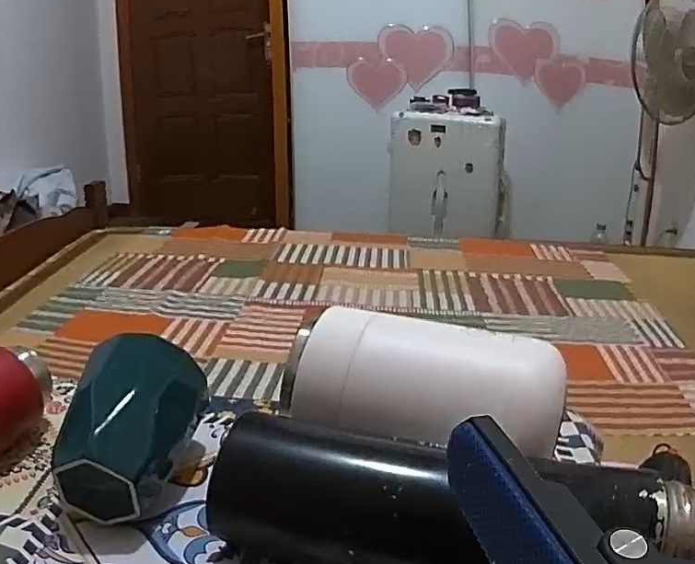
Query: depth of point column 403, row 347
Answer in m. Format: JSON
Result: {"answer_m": 0.27}
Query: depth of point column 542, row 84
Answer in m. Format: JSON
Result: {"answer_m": 1.99}
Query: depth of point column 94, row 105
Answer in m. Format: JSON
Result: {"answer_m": 2.50}
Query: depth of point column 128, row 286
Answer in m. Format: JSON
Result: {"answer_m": 1.03}
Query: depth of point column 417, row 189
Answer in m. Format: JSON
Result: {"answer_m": 1.79}
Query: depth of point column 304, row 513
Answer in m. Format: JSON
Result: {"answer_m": 0.21}
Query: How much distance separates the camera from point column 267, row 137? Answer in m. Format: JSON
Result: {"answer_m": 2.68}
